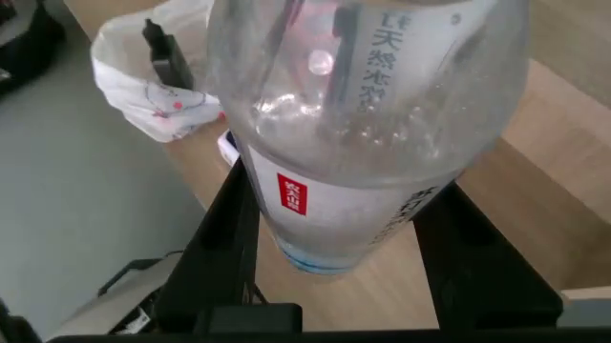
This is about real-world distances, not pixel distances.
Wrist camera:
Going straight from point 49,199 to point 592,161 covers 170.6 cm.
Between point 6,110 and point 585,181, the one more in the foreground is point 585,181.
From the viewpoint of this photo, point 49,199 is 128.0 cm away.
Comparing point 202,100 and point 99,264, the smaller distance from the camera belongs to point 202,100.
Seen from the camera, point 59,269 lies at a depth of 114.8 cm.
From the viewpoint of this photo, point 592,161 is 43.7 cm away.
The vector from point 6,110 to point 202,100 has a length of 162.4 cm.
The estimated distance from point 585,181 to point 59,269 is 154.8 cm.
